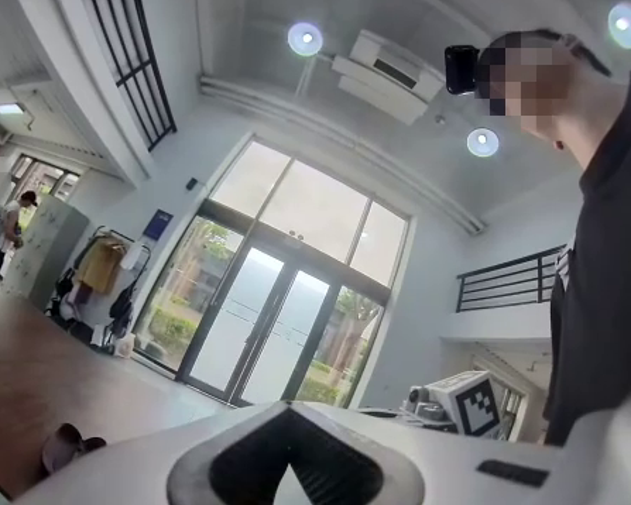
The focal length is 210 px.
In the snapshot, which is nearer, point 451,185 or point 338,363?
point 338,363

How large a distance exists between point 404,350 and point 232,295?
285.5 cm

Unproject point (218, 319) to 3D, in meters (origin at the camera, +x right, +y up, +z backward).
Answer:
(-1.413, -0.950, -2.783)

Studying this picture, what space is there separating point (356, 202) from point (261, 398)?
379.6 centimetres

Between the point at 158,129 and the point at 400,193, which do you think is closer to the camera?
the point at 158,129

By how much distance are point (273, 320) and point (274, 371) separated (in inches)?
30.29

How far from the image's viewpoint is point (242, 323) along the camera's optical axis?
2.866 m

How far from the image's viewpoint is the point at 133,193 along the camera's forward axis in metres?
2.740

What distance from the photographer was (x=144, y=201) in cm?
276.0

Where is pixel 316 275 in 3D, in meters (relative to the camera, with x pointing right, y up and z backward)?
(0.027, -0.373, -3.450)

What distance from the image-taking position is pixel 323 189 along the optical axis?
406.2 cm

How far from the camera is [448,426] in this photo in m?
0.154

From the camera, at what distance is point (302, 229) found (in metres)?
3.654

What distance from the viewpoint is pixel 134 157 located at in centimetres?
245.4

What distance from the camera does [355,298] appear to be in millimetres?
3509

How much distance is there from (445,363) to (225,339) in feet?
12.400

